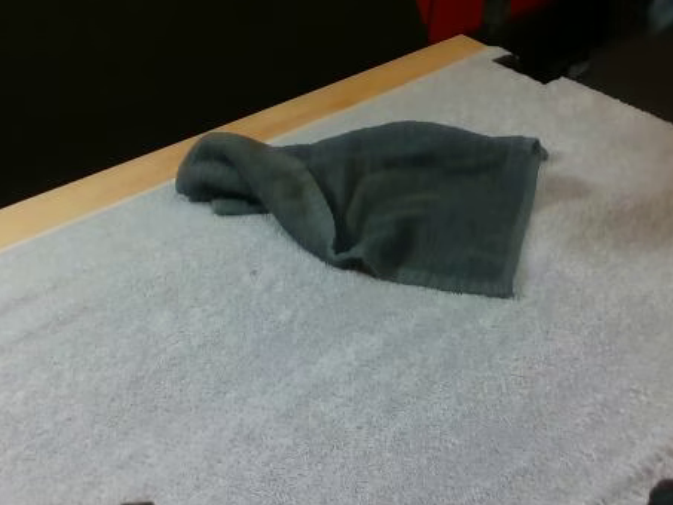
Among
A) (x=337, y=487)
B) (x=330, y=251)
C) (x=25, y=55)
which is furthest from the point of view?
(x=25, y=55)

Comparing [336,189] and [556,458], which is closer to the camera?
[556,458]

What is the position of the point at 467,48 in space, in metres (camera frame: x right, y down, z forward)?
(0.133, -0.208, 0.926)

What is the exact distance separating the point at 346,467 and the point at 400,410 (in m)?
0.051

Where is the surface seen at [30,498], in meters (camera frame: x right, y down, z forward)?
(-0.161, 0.130, 0.483)

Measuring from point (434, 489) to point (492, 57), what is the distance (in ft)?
1.797

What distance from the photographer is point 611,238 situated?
655 mm

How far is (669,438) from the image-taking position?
0.500 meters

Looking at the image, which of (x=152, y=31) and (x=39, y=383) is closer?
(x=39, y=383)

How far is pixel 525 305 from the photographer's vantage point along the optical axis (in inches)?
23.49

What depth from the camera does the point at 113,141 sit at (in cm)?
109.5

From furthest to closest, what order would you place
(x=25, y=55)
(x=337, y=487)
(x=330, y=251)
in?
(x=25, y=55)
(x=330, y=251)
(x=337, y=487)

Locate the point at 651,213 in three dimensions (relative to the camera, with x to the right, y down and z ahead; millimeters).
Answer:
(238, -30, 680)

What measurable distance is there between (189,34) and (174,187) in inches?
16.52

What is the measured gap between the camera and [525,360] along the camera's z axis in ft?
1.817

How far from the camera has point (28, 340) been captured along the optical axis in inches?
22.85

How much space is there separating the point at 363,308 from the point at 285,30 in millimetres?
643

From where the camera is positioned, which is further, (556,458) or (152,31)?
(152,31)

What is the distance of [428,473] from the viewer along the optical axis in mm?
487

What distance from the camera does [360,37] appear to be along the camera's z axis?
1213mm

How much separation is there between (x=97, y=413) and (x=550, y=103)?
505 mm

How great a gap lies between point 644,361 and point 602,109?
0.334m

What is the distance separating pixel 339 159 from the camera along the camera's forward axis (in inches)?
28.27
